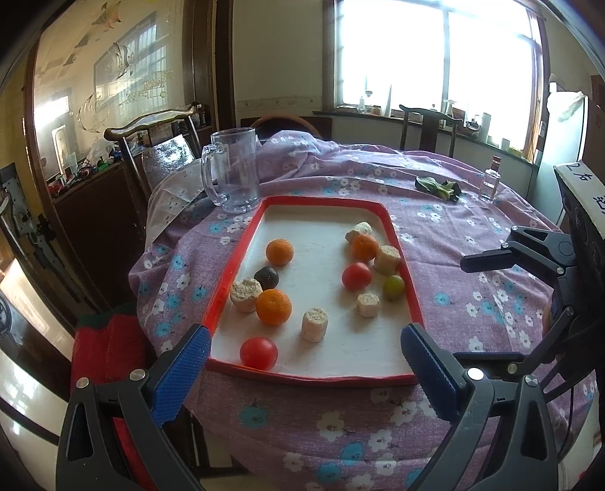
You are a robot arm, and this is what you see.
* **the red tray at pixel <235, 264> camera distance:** 27.2 cm.
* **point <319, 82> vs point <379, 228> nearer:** Point <379, 228>.
